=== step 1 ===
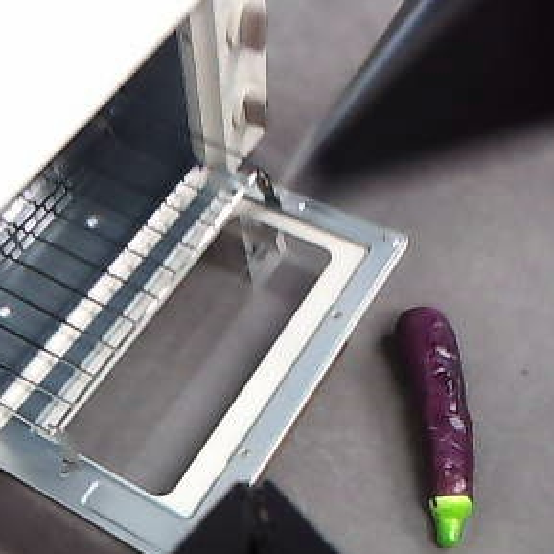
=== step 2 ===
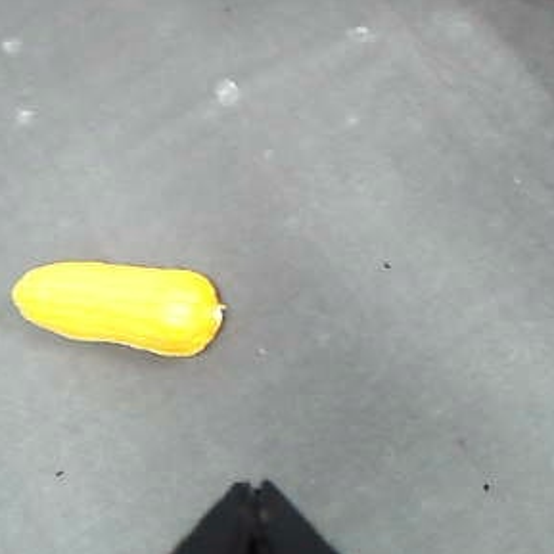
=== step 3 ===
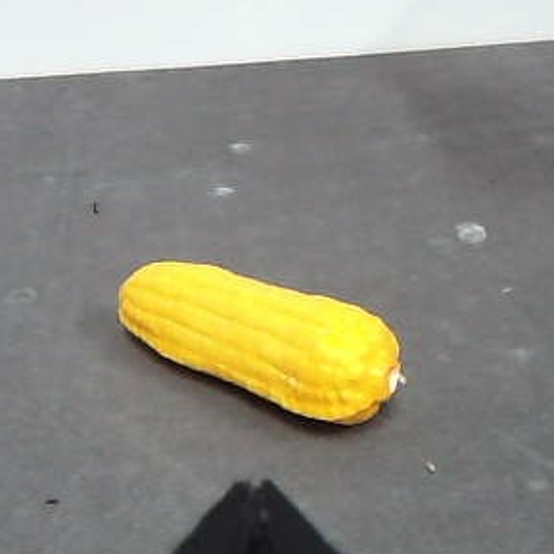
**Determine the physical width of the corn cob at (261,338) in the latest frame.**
4.2 centimeters

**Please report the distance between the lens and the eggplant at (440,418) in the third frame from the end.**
57.1 centimeters

